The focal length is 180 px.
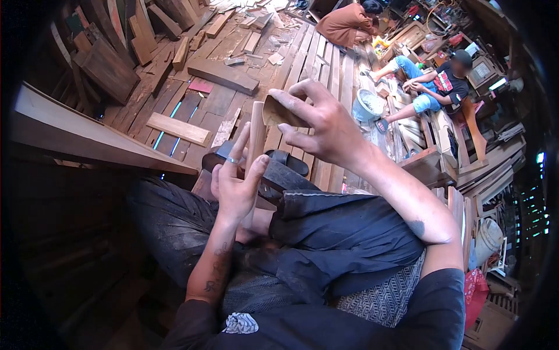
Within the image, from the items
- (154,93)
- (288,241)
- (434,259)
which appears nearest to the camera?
(434,259)

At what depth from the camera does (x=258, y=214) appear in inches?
18.05

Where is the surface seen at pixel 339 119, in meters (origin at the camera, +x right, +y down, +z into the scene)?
(0.071, -0.069, 0.215)

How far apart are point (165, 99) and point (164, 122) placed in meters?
0.224

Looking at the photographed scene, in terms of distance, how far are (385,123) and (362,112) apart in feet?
0.761

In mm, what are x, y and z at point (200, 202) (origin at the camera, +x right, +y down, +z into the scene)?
(-238, 84, 474)

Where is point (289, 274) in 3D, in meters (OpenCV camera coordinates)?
(0.012, 0.210, 0.331)

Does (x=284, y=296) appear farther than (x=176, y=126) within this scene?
No

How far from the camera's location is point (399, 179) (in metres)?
0.221

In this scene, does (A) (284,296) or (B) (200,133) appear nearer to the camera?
(A) (284,296)

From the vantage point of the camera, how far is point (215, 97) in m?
1.102

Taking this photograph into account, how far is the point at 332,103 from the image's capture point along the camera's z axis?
0.216m

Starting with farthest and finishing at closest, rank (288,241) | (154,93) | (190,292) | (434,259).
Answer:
(154,93)
(288,241)
(190,292)
(434,259)

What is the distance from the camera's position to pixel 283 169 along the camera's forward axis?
418mm

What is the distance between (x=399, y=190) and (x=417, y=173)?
1.412 meters

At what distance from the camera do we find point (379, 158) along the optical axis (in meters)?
0.234

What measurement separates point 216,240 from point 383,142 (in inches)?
58.35

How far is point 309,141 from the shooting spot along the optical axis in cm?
25.0

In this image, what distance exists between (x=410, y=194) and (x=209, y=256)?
0.361m

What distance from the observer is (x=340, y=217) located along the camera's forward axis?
349 millimetres

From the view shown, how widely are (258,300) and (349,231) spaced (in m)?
0.226

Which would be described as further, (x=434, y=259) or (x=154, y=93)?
(x=154, y=93)

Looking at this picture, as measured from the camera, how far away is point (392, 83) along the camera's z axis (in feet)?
5.763
